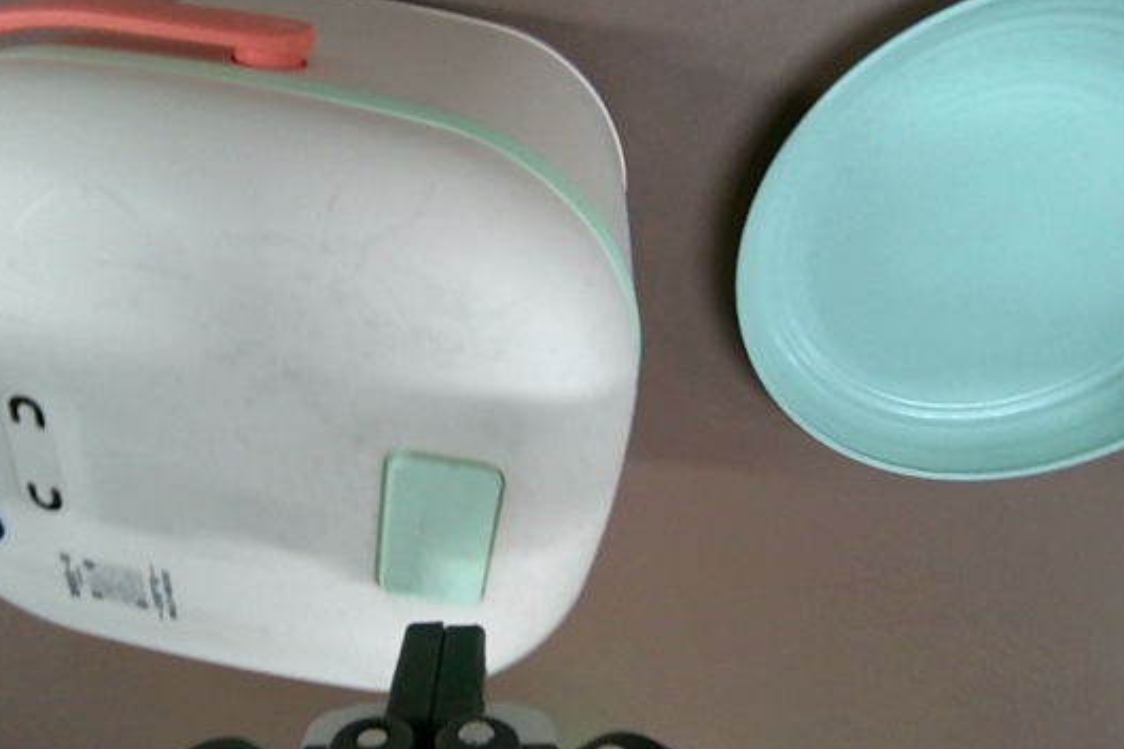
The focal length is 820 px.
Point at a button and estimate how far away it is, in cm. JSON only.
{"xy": [440, 501], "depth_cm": 17.8}
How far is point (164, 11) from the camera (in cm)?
18.1
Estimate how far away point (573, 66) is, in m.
0.30
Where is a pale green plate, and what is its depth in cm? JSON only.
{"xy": [957, 247], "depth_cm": 31.5}
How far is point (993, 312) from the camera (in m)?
0.33
